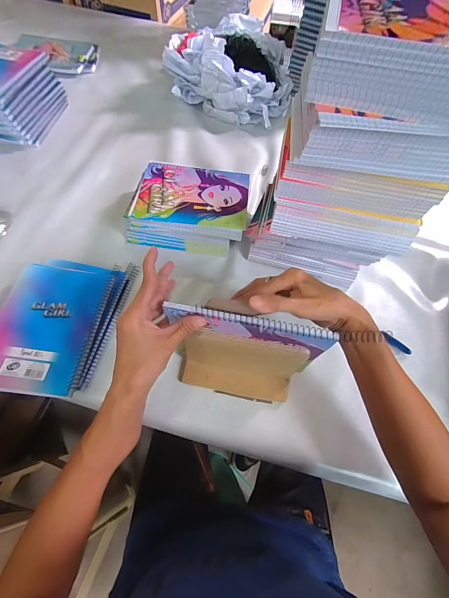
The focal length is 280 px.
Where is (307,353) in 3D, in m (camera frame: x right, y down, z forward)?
(0.101, 0.067, 0.338)

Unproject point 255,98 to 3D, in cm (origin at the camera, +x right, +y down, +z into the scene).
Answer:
(8.2, -52.6, 72.5)

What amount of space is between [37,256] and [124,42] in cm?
95.1

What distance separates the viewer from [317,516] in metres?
0.492

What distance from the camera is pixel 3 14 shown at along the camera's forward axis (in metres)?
1.069

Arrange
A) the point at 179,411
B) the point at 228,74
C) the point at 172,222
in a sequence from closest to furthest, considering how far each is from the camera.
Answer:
the point at 179,411 < the point at 172,222 < the point at 228,74

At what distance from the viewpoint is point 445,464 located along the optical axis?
284mm

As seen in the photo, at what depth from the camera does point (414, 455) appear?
0.289 meters

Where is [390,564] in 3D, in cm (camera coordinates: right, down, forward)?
(56.5, 90.3, 93.7)

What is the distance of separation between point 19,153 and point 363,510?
1.536 metres

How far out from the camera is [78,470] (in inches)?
10.47

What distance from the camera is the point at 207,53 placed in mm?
648

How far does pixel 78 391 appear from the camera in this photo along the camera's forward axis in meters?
0.392

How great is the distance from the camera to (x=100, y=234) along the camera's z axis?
55.6 centimetres

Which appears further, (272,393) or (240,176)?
(240,176)

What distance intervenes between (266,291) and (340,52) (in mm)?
236

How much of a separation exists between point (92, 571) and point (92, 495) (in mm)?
797

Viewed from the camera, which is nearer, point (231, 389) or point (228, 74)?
point (231, 389)

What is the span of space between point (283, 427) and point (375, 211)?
0.329 meters

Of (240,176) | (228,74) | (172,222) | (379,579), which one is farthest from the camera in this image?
(379,579)

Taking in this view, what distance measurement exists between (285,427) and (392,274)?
0.365m

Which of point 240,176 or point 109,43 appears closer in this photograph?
point 240,176

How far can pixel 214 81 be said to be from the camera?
686mm
